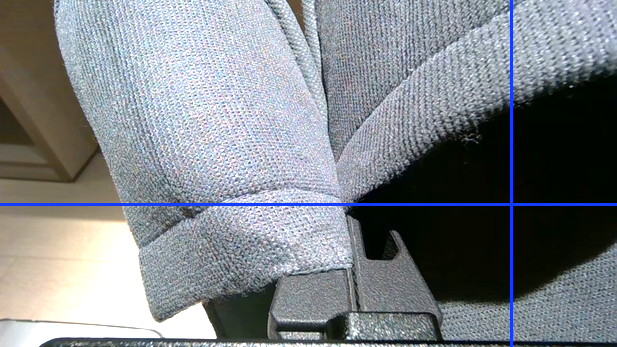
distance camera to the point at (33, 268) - 75.7 cm
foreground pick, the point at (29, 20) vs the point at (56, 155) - the point at (29, 20)
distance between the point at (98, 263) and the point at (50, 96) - 46.4 cm
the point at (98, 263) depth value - 77.5 cm
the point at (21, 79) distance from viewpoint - 73.7 cm
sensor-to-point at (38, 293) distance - 71.9 cm
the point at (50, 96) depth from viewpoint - 82.4 cm
